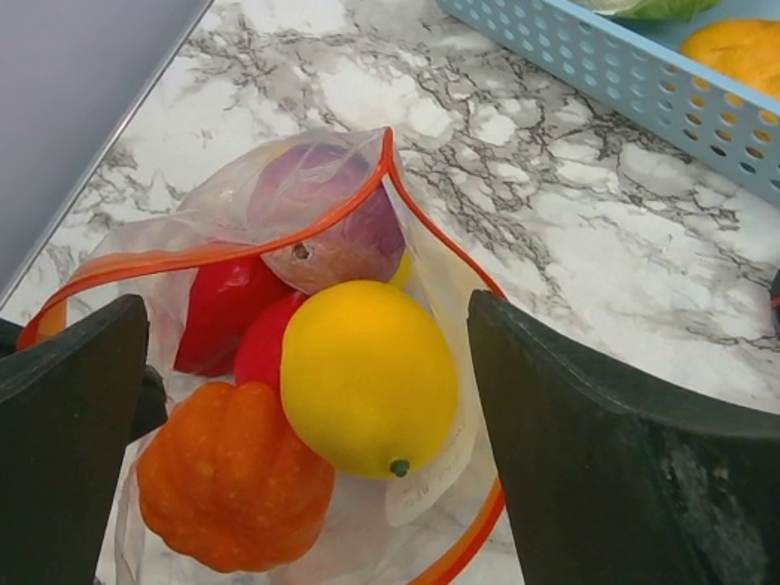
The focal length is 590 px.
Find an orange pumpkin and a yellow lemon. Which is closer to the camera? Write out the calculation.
Orange pumpkin: at (229, 483), depth ~ 21.9 cm
Yellow lemon: at (368, 377), depth ~ 19.7 cm
Compare the depths: 19.7 < 21.9
Closer: yellow lemon
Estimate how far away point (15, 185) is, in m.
0.500
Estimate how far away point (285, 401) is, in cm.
21.3
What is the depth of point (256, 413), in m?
0.232
